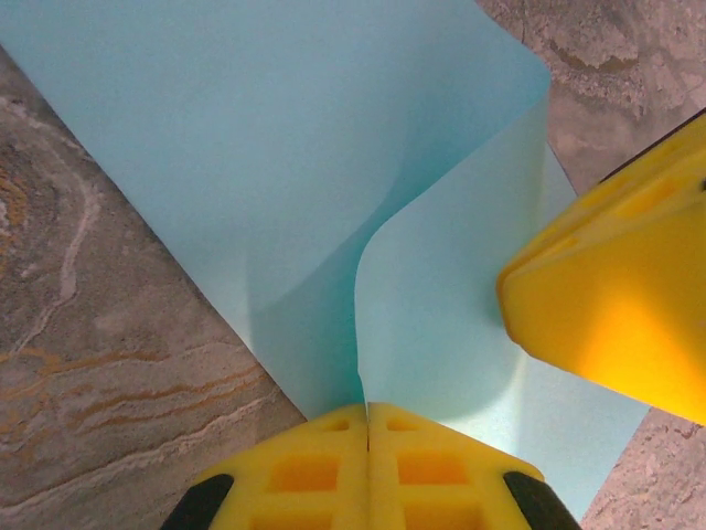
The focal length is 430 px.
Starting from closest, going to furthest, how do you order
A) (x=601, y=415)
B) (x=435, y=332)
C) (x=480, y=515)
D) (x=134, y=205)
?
(x=480, y=515), (x=134, y=205), (x=435, y=332), (x=601, y=415)

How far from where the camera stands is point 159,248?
0.08m

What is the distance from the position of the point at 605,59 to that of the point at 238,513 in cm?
15.5

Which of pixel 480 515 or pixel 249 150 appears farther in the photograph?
pixel 249 150

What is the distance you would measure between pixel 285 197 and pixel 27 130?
45 millimetres

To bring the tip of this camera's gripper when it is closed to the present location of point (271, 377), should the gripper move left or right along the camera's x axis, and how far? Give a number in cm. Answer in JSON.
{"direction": "left", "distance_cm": 1.9}

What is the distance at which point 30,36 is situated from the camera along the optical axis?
7.3 cm

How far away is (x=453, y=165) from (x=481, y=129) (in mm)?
14

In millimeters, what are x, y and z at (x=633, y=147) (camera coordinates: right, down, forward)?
(89, -38, 139)

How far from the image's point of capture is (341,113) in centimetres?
9.6

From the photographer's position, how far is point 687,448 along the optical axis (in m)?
0.14

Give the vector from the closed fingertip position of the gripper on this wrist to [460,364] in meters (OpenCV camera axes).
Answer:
(0.023, -0.011, 0.012)

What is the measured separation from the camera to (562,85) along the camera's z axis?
126mm

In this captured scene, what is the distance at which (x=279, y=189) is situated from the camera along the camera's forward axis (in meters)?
0.09

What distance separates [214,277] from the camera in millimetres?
84

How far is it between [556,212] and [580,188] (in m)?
0.01

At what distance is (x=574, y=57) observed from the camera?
0.13 metres

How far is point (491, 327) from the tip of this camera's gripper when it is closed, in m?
0.04

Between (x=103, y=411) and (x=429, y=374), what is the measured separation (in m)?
0.07

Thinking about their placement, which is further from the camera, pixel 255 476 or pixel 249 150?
pixel 249 150

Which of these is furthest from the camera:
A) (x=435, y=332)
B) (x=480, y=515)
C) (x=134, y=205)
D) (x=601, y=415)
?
(x=601, y=415)

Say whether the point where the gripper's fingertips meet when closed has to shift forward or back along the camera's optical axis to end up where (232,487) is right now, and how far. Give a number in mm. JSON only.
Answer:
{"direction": "back", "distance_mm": 33}

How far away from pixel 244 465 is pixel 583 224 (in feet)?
0.23

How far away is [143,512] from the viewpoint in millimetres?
78

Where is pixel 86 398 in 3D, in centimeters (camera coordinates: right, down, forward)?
(-4.7, 2.3, 7.5)

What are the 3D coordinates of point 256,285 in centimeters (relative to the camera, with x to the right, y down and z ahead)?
(-2.1, 0.4, 8.7)

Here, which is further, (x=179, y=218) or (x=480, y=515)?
(x=179, y=218)
